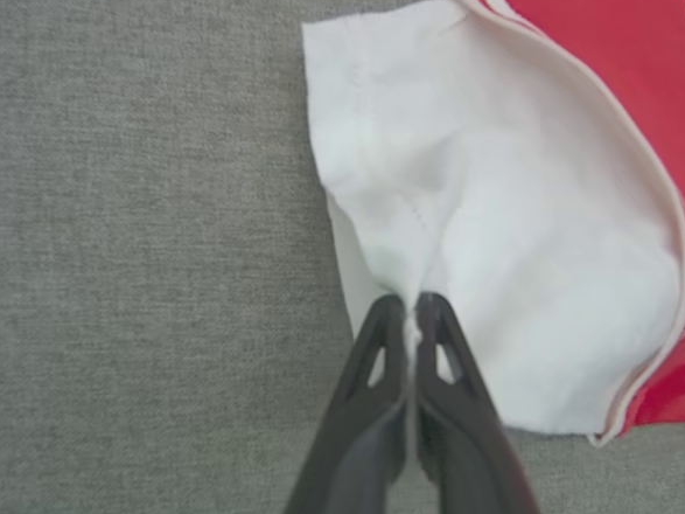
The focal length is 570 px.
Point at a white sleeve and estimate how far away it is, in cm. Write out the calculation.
Position in the image: (487, 188)
Opposite edges: (450, 0), (548, 433)
Size in the image = √((548 − 450)² + (433 − 0)²) = 444 px
Physical size ≈ 12.5 cm
Depth = focal length × physical size / size in the image = 570 × 12.5 / 444 = 16.0 cm
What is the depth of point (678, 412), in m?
0.17
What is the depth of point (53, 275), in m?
0.14
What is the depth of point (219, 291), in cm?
14.7
